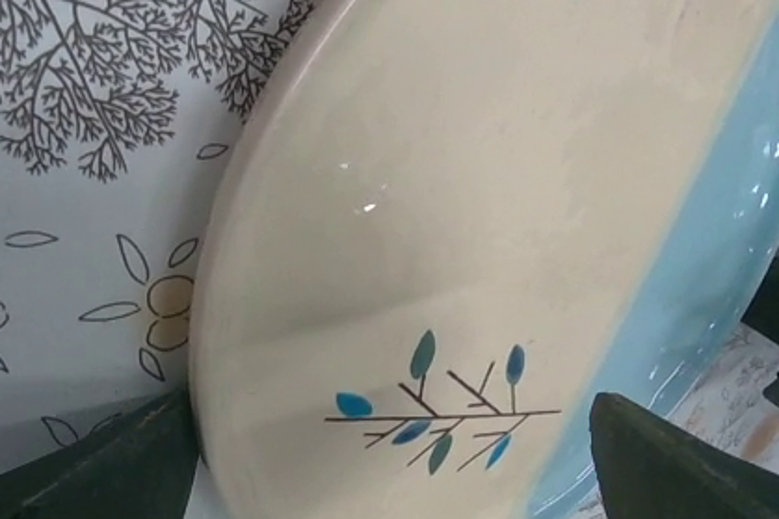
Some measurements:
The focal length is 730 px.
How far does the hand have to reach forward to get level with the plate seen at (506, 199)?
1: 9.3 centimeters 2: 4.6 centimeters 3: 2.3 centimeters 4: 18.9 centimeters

2

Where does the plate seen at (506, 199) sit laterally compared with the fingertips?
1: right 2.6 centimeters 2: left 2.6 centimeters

1

